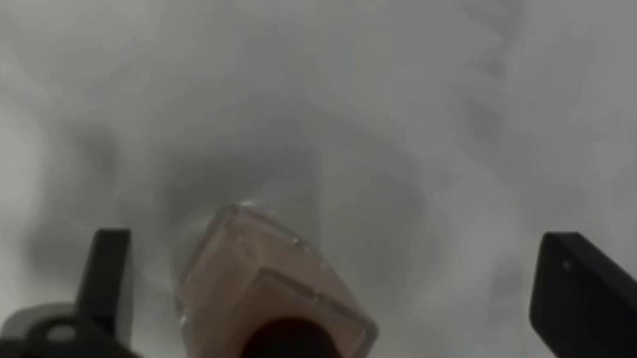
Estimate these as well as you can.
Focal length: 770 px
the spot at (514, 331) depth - 207 mm
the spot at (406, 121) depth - 185 mm
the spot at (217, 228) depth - 177 mm
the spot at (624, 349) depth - 141 mm
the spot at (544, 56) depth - 190 mm
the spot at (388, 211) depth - 190 mm
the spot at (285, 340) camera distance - 141 mm
